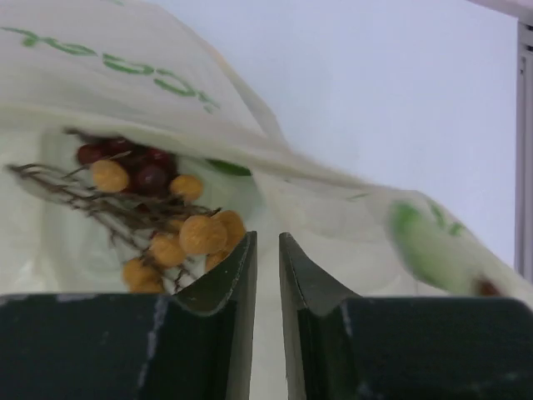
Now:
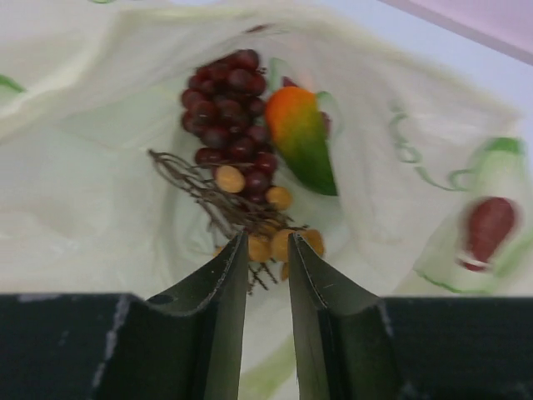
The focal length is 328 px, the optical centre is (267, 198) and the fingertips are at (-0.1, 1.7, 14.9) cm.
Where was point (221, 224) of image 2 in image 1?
[121, 233]
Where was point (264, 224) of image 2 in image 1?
[170, 220]
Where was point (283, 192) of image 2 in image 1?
[190, 180]
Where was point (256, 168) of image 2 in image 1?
[148, 161]
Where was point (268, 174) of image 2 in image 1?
[165, 165]
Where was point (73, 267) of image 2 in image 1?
out of view
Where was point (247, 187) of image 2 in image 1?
[138, 184]
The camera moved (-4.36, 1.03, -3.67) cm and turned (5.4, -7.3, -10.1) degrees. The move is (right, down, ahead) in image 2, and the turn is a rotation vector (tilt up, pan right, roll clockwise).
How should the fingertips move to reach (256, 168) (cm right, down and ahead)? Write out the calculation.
Match in image 1: (148, 161)
Lens distortion: small
With the camera's turn undone = (148, 161) rotated by (-5.4, 7.3, 10.1) degrees = (199, 177)
Parallax in x = 199 - 256 = -57 px
Pixels from centre = 199 - 267 = -68 px
Depth = (focal length * move right - pixels from centre * move ahead) / parallax = (328 * (-4.36) - (-68) * (-3.67)) / (-57) = (-1430.08 - 249.56) / (-57) = -1679.64 / (-57) = 29.5 cm
Right of the camera = (x - centre x) * depth / focal length = (256 - 267) * 29.5 / 328 = -1.0 cm
Down from the camera = (y - centre y) * depth / focal length = (168 - 198) * 29.5 / 328 = -2.7 cm
From the fingertips = (right, down, depth) - fingertips = (-1.0, -2.7, 29.5) - (-0.1, 1.7, 14.9) = (-0.9, -4.4, 14.6) cm
If I closed now, would that point be between the fingertips? no
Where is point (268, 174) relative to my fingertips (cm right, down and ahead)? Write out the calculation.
Match in image 1: (165, 165)
Lens distortion: small
With the camera's turn undone = (165, 165) rotated by (-5.4, 7.3, 10.1) degrees = (214, 183)
Parallax in x = 214 - 268 = -54 px
Pixels from centre = 214 - 267 = -53 px
Depth = (focal length * move right - pixels from centre * move ahead) / parallax = (328 * (-4.36) - (-53) * (-3.67)) / (-54) = (-1430.08 - 194.51) / (-54) = -1624.59 / (-54) = 30.1 cm
Right of the camera = (x - centre x) * depth / focal length = (268 - 267) * 30.1 / 328 = 0.1 cm
Down from the camera = (y - centre y) * depth / focal length = (174 - 198) * 30.1 / 328 = -2.2 cm
From the fingertips = (right, down, depth) - fingertips = (0.1, -2.2, 30.1) - (-0.1, 1.7, 14.9) = (0.2, -3.9, 15.2) cm
If I closed now, would that point be between the fingertips? no
